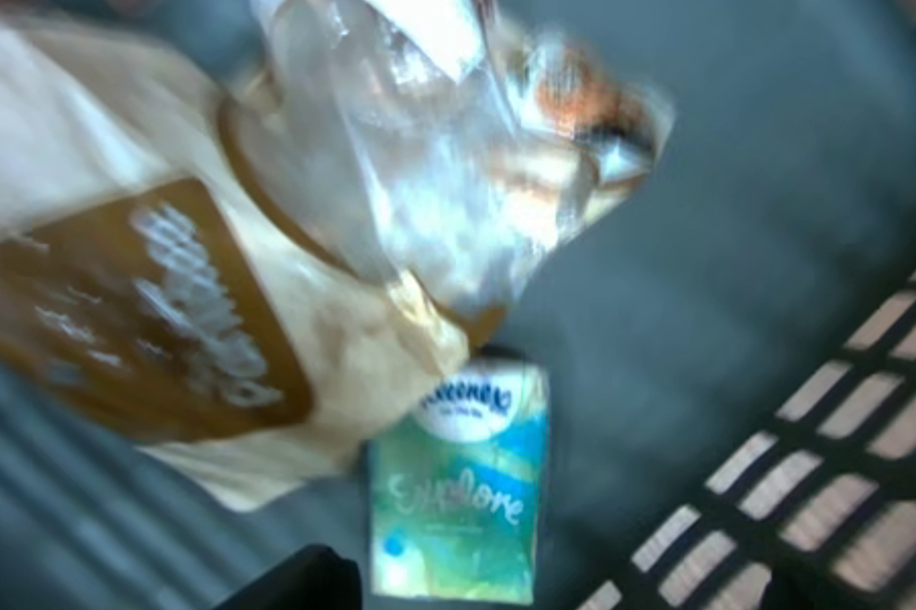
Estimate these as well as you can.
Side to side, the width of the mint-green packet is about 5.4 cm.
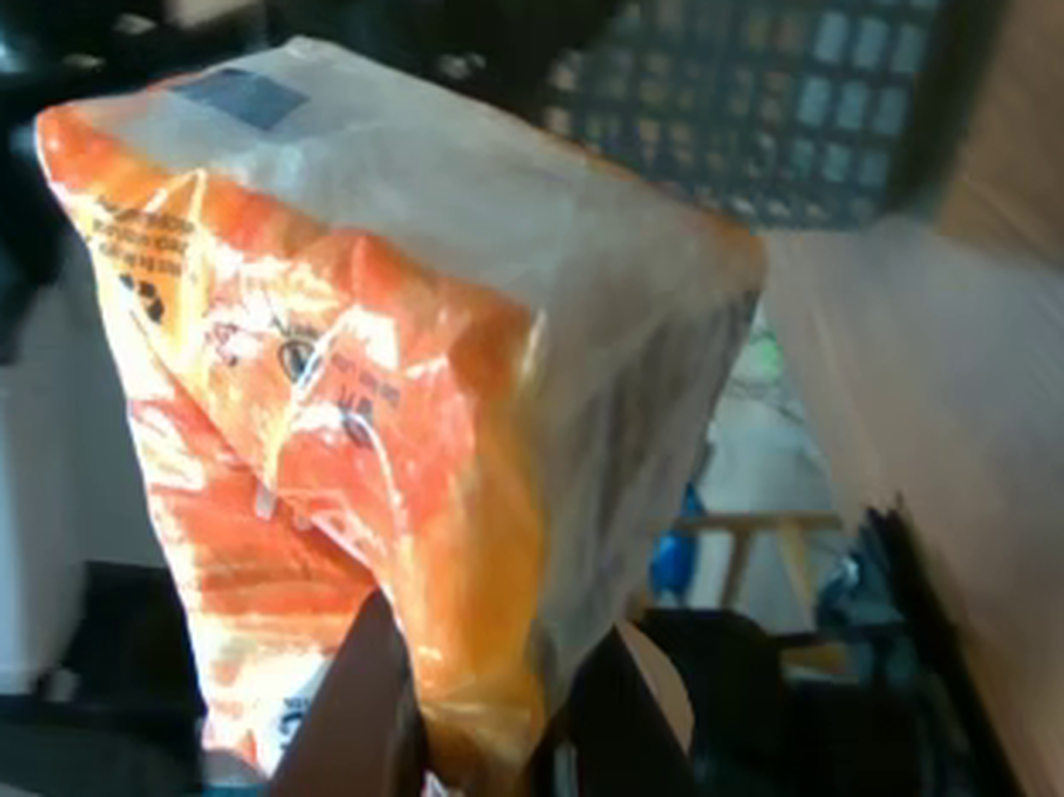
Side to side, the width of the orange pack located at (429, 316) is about 4.8 cm.
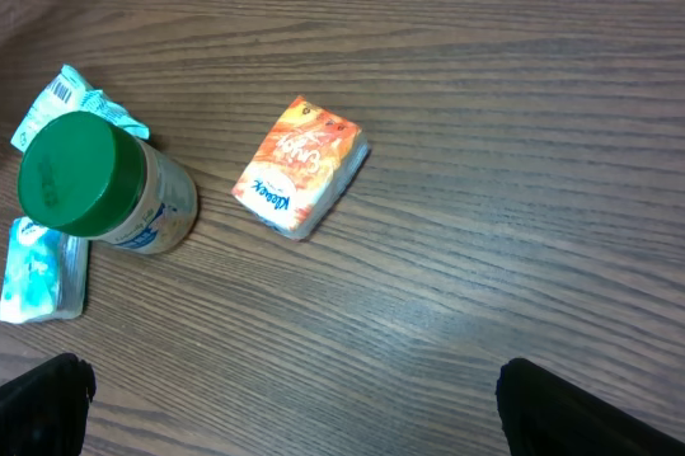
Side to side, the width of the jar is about 6.0 cm.
